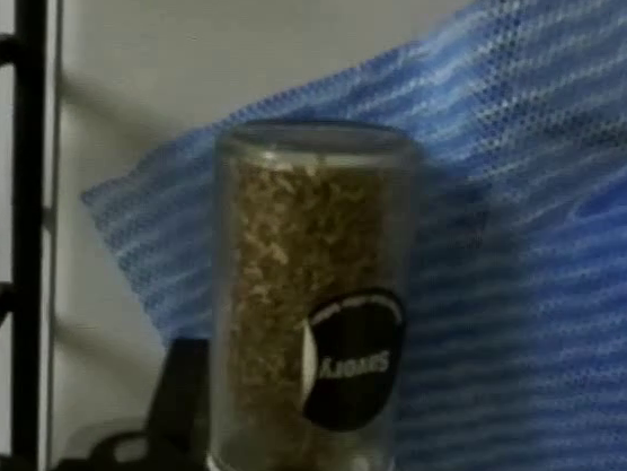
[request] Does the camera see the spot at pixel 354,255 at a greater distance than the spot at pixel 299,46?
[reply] No.
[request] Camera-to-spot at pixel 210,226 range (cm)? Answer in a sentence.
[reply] Along the camera's viewing axis, the spot at pixel 210,226 is 19.0 cm out.
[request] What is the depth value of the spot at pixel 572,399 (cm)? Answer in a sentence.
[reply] Looking through the camera, the spot at pixel 572,399 is about 20.0 cm away.
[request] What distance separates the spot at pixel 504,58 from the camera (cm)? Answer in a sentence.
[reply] The spot at pixel 504,58 has a depth from the camera of 18.1 cm.
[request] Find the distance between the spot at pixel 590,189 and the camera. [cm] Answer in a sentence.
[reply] The depth of the spot at pixel 590,189 is 18.8 cm.
